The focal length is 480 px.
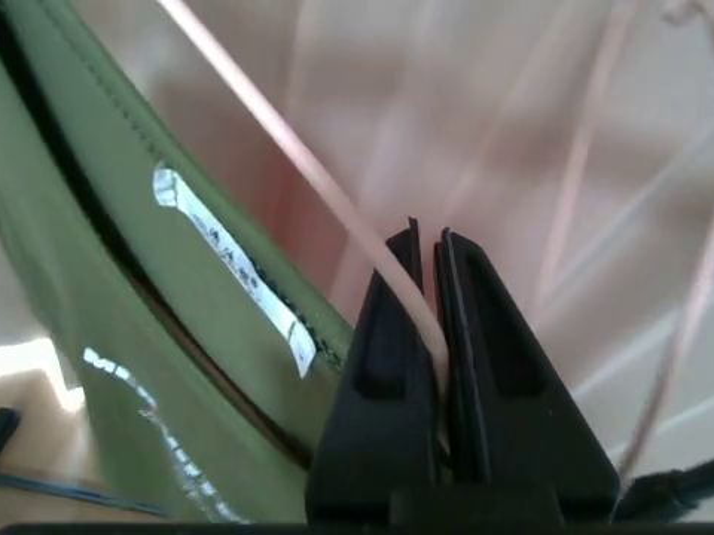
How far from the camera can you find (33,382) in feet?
3.148

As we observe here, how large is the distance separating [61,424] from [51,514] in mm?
156

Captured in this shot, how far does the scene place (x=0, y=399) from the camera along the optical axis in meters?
0.946

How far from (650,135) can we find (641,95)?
4.6cm

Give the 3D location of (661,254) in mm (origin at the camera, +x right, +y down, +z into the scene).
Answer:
(354, -15, 536)

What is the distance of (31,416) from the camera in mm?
941

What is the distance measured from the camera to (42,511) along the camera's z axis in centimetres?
86.7

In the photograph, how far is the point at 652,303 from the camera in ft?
2.009

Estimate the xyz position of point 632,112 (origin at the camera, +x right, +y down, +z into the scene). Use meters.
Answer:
(0.236, -0.133, 0.396)

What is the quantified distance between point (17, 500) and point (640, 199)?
1.057 meters

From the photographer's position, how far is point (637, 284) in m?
0.585

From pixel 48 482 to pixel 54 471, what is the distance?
0.018m

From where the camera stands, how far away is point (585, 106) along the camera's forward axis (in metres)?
0.400

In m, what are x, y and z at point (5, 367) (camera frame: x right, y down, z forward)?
(-0.657, 0.188, 0.954)

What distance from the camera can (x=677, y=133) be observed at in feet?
1.329

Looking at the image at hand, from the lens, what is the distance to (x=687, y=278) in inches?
22.04
